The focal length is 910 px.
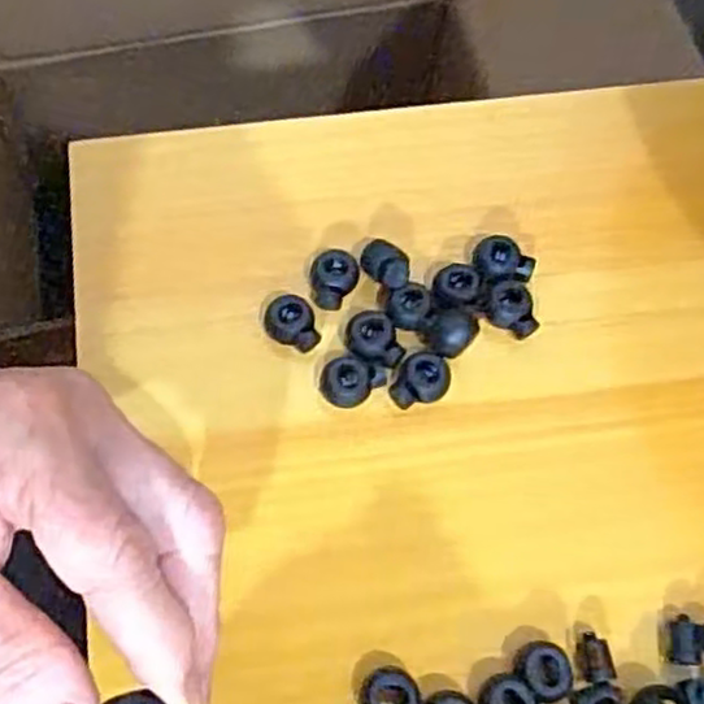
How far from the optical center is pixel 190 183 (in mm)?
352

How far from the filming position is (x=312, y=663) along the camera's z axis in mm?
288

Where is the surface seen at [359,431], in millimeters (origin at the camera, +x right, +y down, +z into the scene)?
(2, 28, 318)

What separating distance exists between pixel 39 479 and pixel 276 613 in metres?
0.118

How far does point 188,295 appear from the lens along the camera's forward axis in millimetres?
333

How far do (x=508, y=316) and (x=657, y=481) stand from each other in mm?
76

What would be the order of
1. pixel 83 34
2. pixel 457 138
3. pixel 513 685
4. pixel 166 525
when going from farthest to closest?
1. pixel 83 34
2. pixel 457 138
3. pixel 513 685
4. pixel 166 525

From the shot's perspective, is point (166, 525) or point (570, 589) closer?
point (166, 525)

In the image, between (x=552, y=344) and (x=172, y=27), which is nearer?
(x=552, y=344)

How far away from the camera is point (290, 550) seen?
0.983 ft

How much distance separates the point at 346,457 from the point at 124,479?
4.35 inches

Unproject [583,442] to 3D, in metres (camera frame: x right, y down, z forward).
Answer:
(0.080, 0.031, 0.323)

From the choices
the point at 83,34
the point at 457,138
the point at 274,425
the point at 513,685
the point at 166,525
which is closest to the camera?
the point at 166,525

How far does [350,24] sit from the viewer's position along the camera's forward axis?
0.786m

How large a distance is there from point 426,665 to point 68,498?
0.141m

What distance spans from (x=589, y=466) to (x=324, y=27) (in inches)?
22.79

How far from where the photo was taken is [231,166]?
356mm

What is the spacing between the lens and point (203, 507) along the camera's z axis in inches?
8.81

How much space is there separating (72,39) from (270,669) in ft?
2.017

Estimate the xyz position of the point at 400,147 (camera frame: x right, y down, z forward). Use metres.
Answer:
(0.019, -0.082, 0.365)

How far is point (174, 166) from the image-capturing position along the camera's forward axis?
354mm

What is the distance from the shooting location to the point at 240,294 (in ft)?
1.099

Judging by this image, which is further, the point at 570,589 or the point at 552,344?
the point at 552,344
